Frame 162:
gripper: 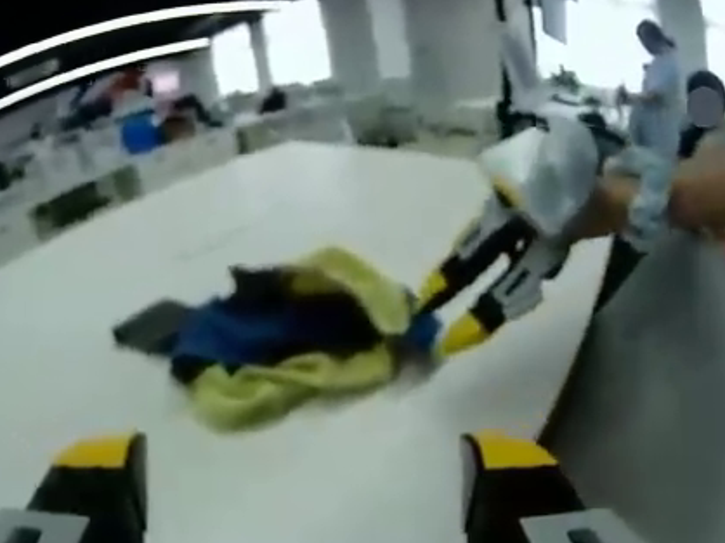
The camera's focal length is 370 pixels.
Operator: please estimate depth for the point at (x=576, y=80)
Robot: Close to 2.77 meters.
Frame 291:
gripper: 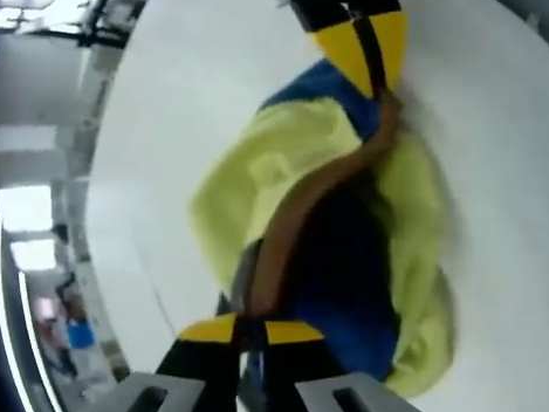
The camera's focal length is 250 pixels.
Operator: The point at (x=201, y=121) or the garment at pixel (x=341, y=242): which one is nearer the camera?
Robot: Should be the garment at pixel (x=341, y=242).
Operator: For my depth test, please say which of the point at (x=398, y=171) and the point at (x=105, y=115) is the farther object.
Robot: Farther: the point at (x=105, y=115)
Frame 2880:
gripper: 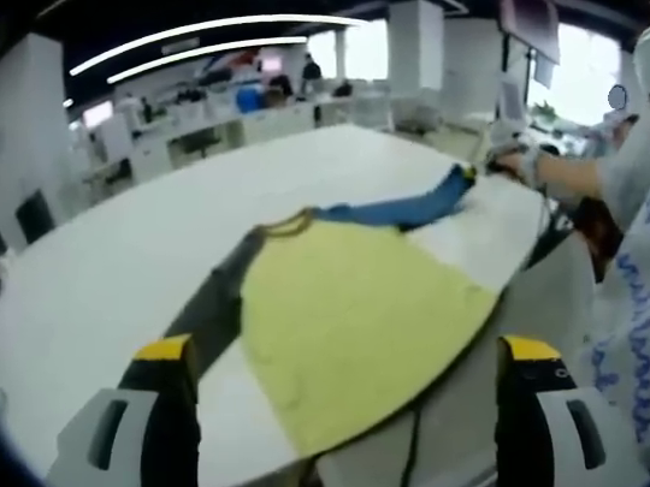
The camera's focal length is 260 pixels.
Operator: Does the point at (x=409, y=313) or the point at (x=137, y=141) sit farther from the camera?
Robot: Farther: the point at (x=137, y=141)
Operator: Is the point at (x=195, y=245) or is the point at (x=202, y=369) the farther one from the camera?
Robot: the point at (x=195, y=245)
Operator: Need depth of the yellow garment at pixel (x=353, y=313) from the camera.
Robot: 0.37 meters, roughly.
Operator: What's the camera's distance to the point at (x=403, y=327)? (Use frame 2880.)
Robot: Approximately 0.34 meters.
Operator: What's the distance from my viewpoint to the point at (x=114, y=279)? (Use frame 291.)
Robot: 0.59 meters, roughly.
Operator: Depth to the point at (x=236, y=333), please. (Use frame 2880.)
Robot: The depth is 0.35 meters.
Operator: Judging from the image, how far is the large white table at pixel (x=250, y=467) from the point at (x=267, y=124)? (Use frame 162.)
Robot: About 2.67 meters apart.
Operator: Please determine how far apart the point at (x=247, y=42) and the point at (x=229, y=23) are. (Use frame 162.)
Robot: Estimated: 0.52 meters.
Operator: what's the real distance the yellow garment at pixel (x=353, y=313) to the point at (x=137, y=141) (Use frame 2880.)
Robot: About 2.86 meters, straight-line.
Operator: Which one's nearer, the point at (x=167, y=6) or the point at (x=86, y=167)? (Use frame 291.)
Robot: The point at (x=167, y=6), by the look of it.
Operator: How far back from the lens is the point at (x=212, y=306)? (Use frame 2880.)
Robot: It's about 0.39 meters away.
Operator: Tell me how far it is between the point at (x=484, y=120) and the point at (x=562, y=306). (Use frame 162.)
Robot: ~2.20 meters
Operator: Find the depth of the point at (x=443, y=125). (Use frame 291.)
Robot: It's about 0.12 meters away.
